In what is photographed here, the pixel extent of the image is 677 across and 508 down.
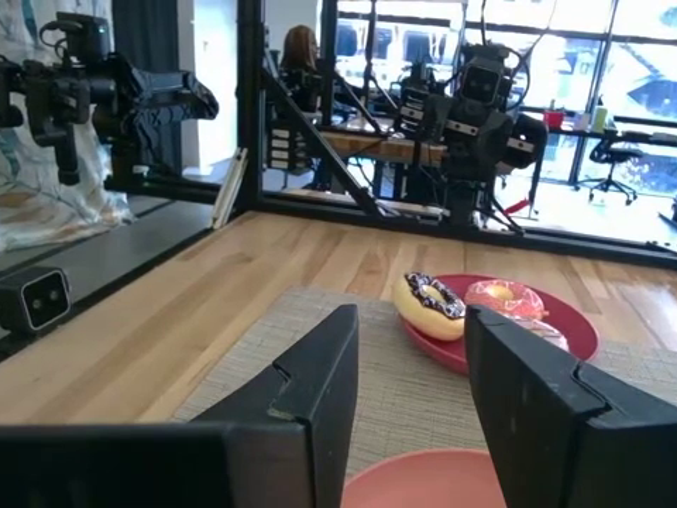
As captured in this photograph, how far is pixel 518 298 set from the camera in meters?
0.47

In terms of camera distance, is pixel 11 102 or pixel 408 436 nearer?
pixel 408 436

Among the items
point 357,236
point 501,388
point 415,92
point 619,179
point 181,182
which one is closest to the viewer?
point 501,388

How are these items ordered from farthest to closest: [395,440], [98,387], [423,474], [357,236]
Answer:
1. [357,236]
2. [98,387]
3. [395,440]
4. [423,474]

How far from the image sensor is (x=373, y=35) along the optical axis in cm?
360.1

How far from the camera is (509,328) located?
0.288 feet

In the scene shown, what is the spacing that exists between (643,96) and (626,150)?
0.45 meters

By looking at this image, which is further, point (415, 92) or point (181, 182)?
point (181, 182)

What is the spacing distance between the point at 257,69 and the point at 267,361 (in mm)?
504

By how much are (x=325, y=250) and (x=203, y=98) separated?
2.083 ft

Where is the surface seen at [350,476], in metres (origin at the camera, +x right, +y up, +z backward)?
(0.008, -0.142, -0.293)

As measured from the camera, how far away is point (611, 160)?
344.5 centimetres

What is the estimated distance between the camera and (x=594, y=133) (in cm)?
336.4

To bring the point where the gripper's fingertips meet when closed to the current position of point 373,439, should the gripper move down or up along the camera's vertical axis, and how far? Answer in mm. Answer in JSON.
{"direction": "down", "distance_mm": 113}

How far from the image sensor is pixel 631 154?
3.38m

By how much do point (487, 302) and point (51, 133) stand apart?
65.3 cm

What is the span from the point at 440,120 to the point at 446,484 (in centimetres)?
42.0

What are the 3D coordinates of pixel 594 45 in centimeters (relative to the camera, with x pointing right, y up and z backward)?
(199.5, 162.2, -338.4)

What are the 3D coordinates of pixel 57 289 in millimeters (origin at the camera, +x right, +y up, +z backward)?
(-252, -32, -432)

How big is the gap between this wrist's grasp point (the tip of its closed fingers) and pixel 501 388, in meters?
0.03

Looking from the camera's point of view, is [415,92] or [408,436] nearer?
[408,436]

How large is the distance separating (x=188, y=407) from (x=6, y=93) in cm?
60.5

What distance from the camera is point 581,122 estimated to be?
3445mm

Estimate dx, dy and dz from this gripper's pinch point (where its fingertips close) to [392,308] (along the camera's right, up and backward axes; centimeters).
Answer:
(4.1, -4.2, -39.8)

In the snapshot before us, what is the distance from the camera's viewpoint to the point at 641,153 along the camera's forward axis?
337.3 cm

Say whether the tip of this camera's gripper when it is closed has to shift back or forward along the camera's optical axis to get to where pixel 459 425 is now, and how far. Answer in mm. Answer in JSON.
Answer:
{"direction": "forward", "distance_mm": 230}

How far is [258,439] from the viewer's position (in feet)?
0.14
